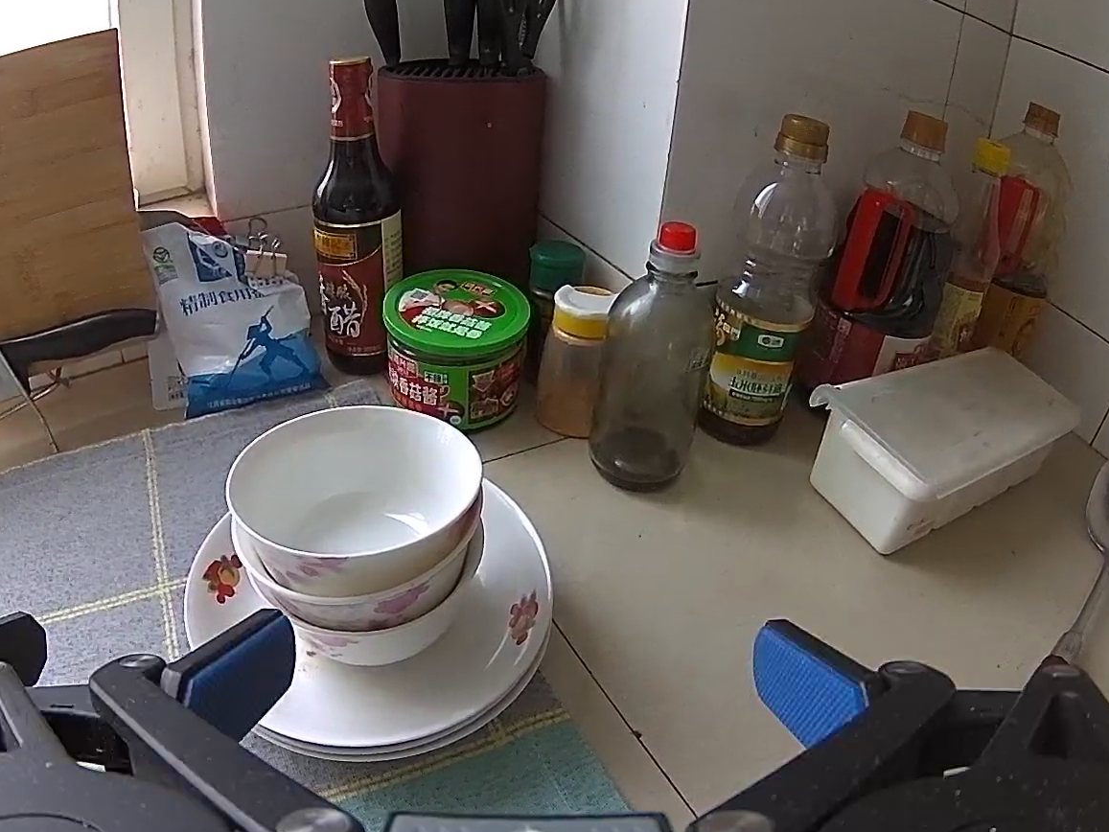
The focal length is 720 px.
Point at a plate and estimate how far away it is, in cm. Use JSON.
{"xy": [340, 708], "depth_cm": 30.8}
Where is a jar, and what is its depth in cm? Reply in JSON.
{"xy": [575, 345], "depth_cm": 47.6}
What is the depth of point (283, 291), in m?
0.525
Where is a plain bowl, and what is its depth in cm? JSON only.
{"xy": [346, 500], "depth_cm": 33.2}
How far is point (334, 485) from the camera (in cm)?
33.1
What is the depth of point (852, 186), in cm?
49.0
